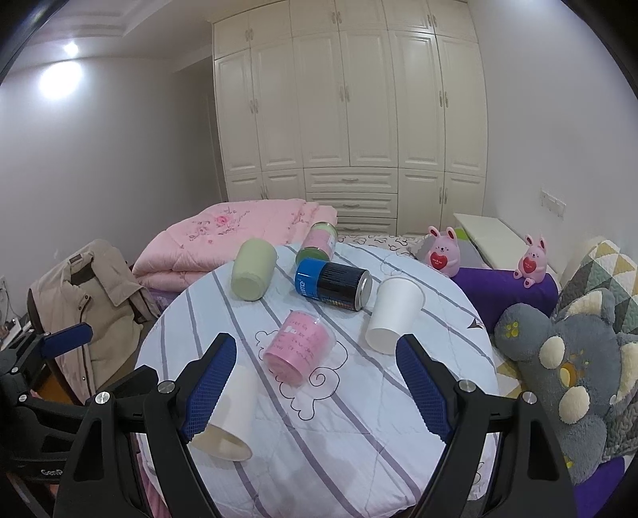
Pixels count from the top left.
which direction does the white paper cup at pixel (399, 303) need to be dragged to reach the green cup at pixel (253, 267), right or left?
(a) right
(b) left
(b)
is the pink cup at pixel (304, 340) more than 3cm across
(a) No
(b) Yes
(b)
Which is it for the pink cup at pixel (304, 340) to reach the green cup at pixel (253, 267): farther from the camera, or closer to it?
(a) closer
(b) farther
(b)
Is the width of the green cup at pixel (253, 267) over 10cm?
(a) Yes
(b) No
(b)
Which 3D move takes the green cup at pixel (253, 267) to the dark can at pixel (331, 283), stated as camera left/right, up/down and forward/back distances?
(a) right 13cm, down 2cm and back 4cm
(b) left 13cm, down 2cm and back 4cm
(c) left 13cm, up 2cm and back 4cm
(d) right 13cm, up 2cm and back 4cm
(a)
